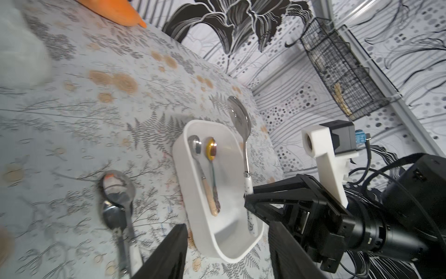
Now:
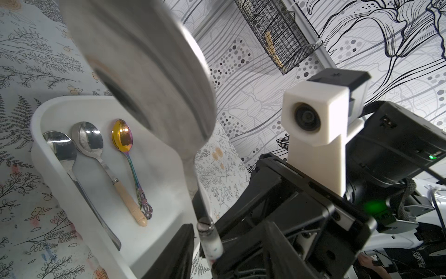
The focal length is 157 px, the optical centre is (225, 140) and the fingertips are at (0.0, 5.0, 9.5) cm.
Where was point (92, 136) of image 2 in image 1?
[197, 145]
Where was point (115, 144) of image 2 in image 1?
[206, 153]
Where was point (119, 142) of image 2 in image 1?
[209, 153]
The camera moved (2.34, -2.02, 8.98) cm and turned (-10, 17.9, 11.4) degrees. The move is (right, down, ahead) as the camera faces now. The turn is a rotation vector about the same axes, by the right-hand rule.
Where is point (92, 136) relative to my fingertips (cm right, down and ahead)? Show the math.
Match in image 1: (197, 145)
Lens distortion: small
With the camera's turn undone = (197, 145) rotated by (10, -17.9, -11.4) degrees = (140, 128)
Shift in x = 140 - 92 = 48 px
Pixels from centre = 140 - 225 = -85 px
Depth = (focal length × move right - pixels from centre × move ahead) / shift = (157 × 2.34 - (-85) × 8.98) / 48 = (367.38 - (-763.3)) / 48 = 1130.68 / 48 = 23.6 cm
Right of the camera = (x - centre x) × depth / focal length = (92 - 225) × 23.6 / 157 = -20.0 cm
Down from the camera = (y - centre y) × depth / focal length = (136 - 140) × 23.6 / 157 = -0.6 cm
Offset = (right, down, depth) - fingertips = (-20.0, -0.6, 23.6) - (0.0, 5.0, 9.5) = (-20.0, -5.6, 14.1) cm
If I closed now, would that point be between the fingertips? no
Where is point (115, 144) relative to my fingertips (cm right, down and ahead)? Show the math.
Match in image 1: (206, 153)
Lens distortion: small
With the camera's turn undone = (206, 153) rotated by (10, -17.9, -11.4) degrees = (153, 134)
Shift in x = 153 - 115 = 38 px
Pixels from centre = 153 - 225 = -72 px
Depth = (focal length × move right - pixels from centre × move ahead) / shift = (157 × 2.34 - (-72) × 8.98) / 38 = (367.38 - (-646.56)) / 38 = 1013.94 / 38 = 26.7 cm
Right of the camera ≈ -18.9 cm
Down from the camera ≈ 0.6 cm
Offset = (right, down, depth) - fingertips = (-18.9, 0.6, 26.7) - (0.0, 5.0, 9.5) = (-18.9, -4.4, 17.2) cm
If I closed now, would that point be between the fingertips? no
